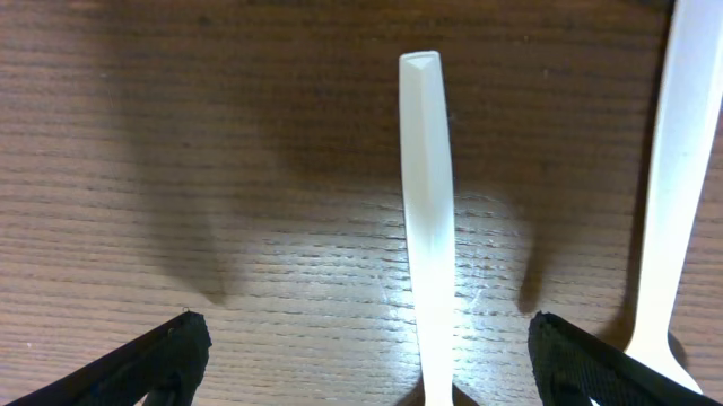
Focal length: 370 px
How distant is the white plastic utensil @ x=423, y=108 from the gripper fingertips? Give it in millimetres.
58 mm
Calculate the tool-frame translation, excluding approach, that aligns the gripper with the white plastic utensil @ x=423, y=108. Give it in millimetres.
right: 14 mm, up: 56 mm
